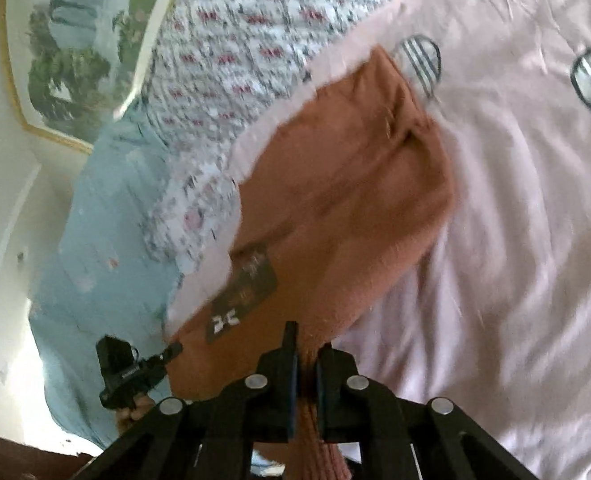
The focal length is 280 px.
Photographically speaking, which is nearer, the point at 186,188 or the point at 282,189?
the point at 282,189

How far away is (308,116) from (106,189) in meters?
0.72

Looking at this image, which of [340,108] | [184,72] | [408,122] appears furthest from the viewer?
[184,72]

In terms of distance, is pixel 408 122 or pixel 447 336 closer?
pixel 447 336

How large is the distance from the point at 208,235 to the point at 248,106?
41.6cm

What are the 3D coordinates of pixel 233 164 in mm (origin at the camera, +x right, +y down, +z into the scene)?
(-182, -222, 775)

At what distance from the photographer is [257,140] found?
684mm

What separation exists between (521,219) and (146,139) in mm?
1091

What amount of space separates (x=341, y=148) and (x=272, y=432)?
1.237 feet

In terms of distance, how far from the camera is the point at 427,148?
8.99 inches

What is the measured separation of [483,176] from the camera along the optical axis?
177 millimetres

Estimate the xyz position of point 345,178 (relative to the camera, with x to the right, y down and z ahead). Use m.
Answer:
(0.063, -0.079, 0.342)

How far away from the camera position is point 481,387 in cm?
12.6

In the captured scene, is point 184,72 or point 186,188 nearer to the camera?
point 184,72

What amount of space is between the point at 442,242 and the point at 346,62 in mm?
435

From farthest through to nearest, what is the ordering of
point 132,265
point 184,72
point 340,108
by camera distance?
point 132,265 → point 184,72 → point 340,108

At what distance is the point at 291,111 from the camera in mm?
567

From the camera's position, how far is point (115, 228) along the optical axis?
30.05 inches

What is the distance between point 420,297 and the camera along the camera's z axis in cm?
19.1

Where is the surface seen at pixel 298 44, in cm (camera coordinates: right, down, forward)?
(0.4, -45.1, 51.4)

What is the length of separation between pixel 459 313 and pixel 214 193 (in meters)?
0.82

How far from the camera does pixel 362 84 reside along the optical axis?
1.245 feet

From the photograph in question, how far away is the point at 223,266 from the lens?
0.64 m
